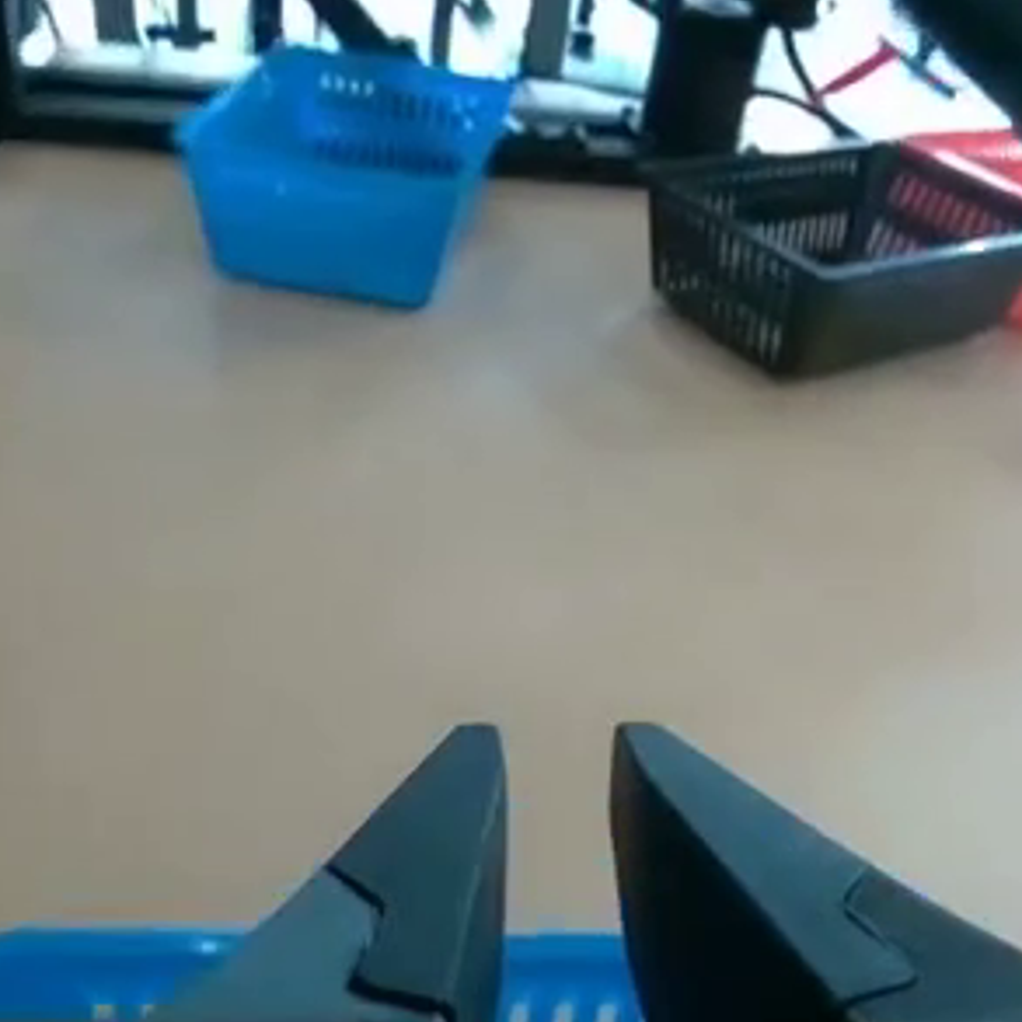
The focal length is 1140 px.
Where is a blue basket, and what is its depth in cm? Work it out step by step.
Location: (291, 204)
Opposite edges: (180, 146), (473, 195)
Size in the image = √((473 − 180)² + (195 − 146)²) = 297 px
Actual size ≈ 11.3 cm
Depth = focal length × actual size ÷ size in the image = 1140 × 11.3 ÷ 297 = 43.4 cm
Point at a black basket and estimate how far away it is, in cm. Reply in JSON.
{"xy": [779, 263], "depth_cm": 42.7}
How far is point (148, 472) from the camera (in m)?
0.362
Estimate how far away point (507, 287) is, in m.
0.496
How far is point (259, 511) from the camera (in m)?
0.353
